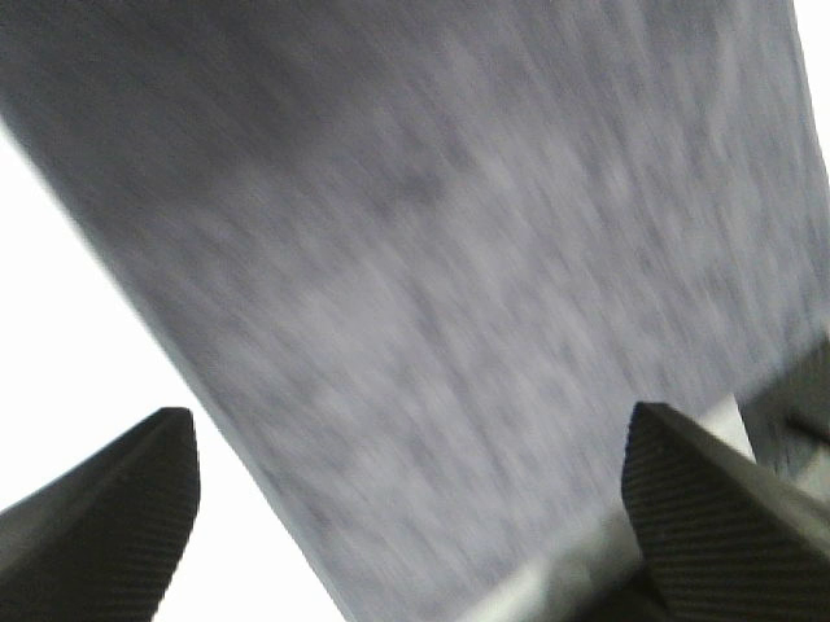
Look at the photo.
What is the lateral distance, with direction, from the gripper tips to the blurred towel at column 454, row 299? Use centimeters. right by 2.1 cm
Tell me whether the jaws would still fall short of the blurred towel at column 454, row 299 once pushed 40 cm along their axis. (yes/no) no
